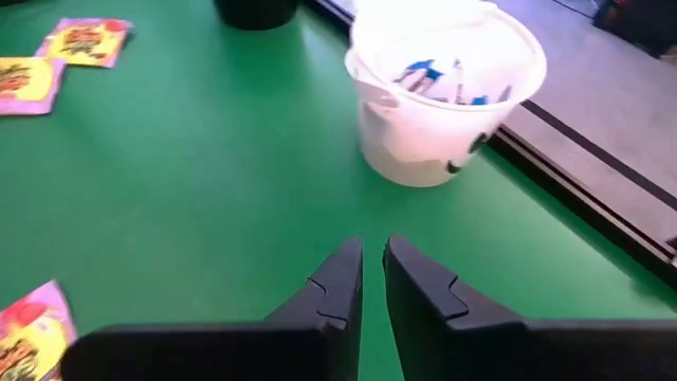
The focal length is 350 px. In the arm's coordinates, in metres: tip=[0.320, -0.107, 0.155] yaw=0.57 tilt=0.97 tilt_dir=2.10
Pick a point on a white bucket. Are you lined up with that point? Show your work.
White bucket: pixel (424, 133)
Spot straight below the gripper: (344, 348)
Offset right in the picture ≈ 0.053 m
Offset up in the picture ≈ 0.130 m
Picture right, in the arm's axes = (cos(yaw), sin(yaw)) = (cos(0.57), sin(0.57)) = (0.842, 0.540)
Picture up, in the arm's axes = (-sin(yaw), cos(yaw)) = (-0.540, 0.842)
Move = offset right × picture right + offset up × picture up = 0.053 × (0.842, 0.540) + 0.130 × (-0.540, 0.842) = (-0.026, 0.138) m
New position = tip + move = (0.320, -0.107) + (-0.026, 0.138) = (0.294, 0.031) m
Length of the move = √((-0.026)² + 0.138²) = 0.140 m
Lined up (within 0.02 m)? 0.140 ≥ 0.02, so no
